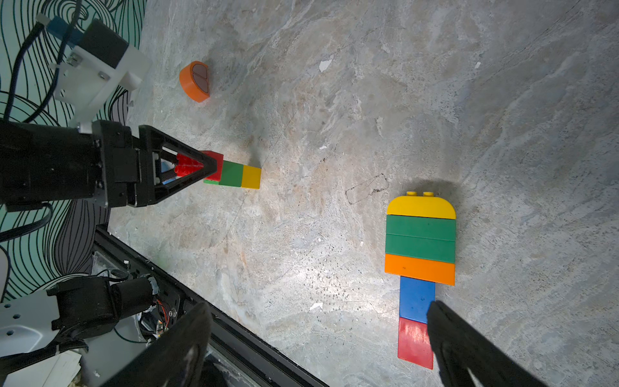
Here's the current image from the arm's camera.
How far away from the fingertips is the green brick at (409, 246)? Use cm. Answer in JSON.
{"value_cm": 16.1}

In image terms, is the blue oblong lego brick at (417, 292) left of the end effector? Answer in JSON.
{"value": false}

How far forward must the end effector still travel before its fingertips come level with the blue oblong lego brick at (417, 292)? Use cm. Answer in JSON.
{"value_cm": 9.1}

